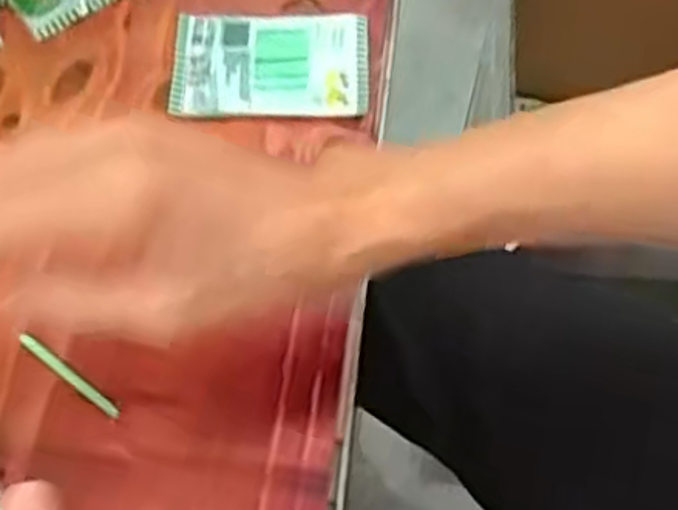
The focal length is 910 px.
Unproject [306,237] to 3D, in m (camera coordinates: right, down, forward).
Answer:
(-0.012, -0.006, 0.326)

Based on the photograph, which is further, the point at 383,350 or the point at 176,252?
the point at 383,350

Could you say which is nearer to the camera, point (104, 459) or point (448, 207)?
point (448, 207)

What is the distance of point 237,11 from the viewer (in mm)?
521

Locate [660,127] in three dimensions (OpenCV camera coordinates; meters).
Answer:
(0.121, -0.048, 0.338)

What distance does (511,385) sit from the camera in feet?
1.79

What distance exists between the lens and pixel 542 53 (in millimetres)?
940

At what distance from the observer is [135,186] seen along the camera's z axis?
0.30 m

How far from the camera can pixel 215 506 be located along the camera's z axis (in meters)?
0.40

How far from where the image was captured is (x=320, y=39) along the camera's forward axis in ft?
1.61

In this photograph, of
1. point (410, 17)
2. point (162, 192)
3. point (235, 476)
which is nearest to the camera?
point (162, 192)

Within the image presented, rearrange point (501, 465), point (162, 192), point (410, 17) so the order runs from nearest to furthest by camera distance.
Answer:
point (162, 192) → point (501, 465) → point (410, 17)

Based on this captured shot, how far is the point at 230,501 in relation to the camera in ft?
1.31

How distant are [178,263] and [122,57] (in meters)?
0.23

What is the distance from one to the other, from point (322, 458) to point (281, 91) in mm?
192

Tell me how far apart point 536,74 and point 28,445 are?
713 mm

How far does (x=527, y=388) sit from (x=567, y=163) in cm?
23.6

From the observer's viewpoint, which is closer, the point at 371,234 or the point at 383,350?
the point at 371,234

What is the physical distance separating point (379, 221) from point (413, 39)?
3.017 ft

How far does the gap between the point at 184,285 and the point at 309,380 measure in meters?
0.12

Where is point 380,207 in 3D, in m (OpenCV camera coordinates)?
(0.015, -0.017, 0.330)

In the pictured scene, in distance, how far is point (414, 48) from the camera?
1.21 m

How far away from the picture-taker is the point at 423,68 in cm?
121.0
